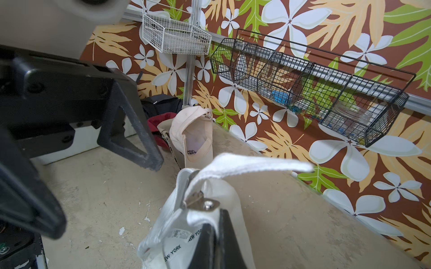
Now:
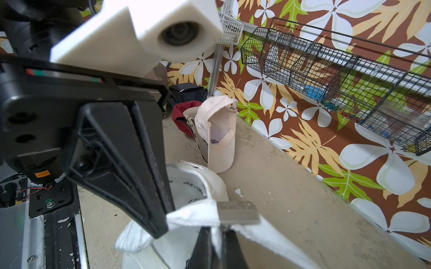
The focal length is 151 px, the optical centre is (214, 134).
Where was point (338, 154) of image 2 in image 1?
[307, 150]
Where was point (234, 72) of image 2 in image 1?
[207, 81]
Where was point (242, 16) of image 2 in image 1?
[209, 27]
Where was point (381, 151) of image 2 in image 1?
[341, 145]
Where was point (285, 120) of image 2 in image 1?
[258, 123]
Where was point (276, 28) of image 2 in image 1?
[242, 39]
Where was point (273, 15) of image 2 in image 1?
[238, 26]
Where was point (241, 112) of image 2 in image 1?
[218, 118]
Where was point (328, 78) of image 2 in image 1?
[291, 82]
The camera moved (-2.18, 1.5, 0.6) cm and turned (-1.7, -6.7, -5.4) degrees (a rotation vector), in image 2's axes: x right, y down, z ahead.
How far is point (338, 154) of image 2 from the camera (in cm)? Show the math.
Same point in image 1: (307, 150)
Lens distortion: small
Corrected for the turn = (307, 150) rotated by (1.7, 6.7, 5.4) degrees = (331, 157)
Disparity in x = 331 - 338 = -7 px, too small to triangulate
Estimated depth ≈ 56.9 cm
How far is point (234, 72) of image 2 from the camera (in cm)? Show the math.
Same point in image 1: (207, 81)
Lens distortion: small, but non-square pixels can throw off triangulation
Estimated depth ≈ 85.4 cm
